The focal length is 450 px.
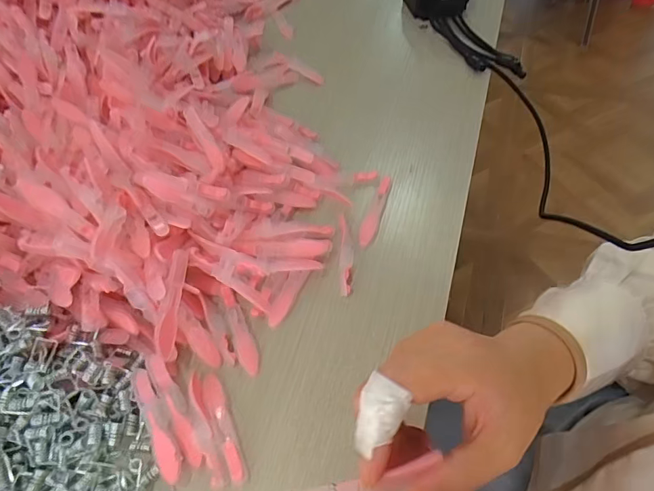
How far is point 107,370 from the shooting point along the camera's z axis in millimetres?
321

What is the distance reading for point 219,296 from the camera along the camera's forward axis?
36.7cm

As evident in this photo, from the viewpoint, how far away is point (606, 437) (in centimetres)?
27.3

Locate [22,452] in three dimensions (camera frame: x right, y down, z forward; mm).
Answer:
(-185, 128, 293)

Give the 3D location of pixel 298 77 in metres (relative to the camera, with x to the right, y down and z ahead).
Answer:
(-0.031, -0.199, 0.546)

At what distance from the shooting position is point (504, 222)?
4.192 feet

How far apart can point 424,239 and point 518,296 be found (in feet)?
2.99

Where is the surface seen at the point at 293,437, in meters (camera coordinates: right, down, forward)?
(-0.021, 0.126, 0.295)

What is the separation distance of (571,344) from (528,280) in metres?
1.02

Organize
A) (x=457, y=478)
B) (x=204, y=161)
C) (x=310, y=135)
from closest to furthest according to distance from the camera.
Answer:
(x=457, y=478) < (x=204, y=161) < (x=310, y=135)

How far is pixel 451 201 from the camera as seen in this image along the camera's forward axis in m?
0.40

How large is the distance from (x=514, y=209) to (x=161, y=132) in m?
1.11

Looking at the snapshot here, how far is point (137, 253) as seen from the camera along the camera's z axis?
35.4 centimetres

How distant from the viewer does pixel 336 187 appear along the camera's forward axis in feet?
1.37

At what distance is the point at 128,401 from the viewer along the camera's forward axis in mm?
314

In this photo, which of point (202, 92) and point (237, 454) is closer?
point (237, 454)

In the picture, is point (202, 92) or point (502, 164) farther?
point (502, 164)

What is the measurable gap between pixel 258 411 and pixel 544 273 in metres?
1.09

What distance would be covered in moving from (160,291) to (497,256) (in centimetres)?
108.0

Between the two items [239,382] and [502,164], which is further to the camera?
[502,164]

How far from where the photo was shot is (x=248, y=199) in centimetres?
40.1

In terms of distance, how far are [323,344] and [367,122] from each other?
0.49 meters

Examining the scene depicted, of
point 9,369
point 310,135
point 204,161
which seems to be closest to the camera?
point 9,369
